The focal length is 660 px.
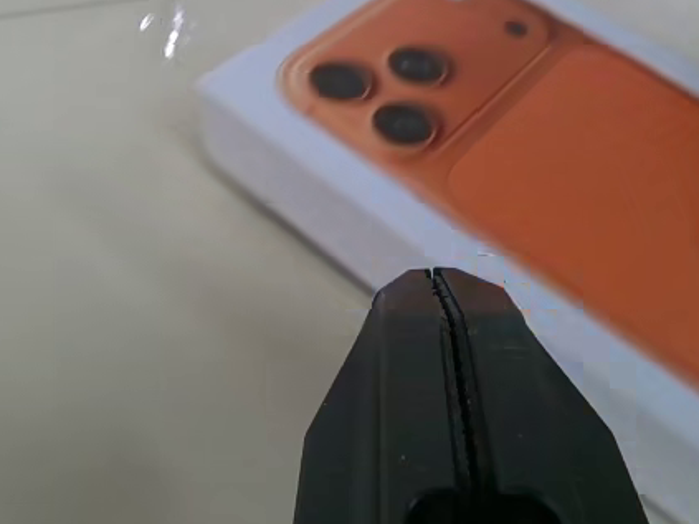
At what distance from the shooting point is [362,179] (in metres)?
0.141

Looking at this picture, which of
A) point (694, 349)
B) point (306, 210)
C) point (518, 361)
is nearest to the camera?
point (518, 361)

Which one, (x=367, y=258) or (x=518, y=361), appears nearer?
(x=518, y=361)

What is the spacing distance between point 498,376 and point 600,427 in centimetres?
1.1

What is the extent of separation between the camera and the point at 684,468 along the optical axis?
0.379 feet

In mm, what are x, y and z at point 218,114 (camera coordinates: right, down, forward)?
(-31, -35, 154)

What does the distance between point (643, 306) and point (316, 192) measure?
72 millimetres

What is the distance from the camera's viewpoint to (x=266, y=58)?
0.525 feet

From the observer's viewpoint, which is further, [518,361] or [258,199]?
[258,199]

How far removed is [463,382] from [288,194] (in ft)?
0.312

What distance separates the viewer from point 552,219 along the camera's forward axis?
136 millimetres

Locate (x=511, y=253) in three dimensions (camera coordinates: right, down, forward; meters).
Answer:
(0.032, -0.002, 0.129)

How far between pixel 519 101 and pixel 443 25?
35 mm

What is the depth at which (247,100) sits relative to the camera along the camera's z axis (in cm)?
15.1

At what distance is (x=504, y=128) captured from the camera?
5.99 inches

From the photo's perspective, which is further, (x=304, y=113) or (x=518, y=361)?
(x=304, y=113)

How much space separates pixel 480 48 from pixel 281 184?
66 millimetres

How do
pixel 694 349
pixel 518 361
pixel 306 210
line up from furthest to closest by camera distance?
pixel 306 210
pixel 694 349
pixel 518 361

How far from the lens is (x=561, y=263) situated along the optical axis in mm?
129

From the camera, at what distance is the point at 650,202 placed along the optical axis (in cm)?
14.4

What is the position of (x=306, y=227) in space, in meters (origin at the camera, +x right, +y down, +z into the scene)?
(-0.010, -0.008, 0.158)

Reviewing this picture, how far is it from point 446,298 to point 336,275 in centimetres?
8.0

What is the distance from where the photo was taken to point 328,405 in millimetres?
70
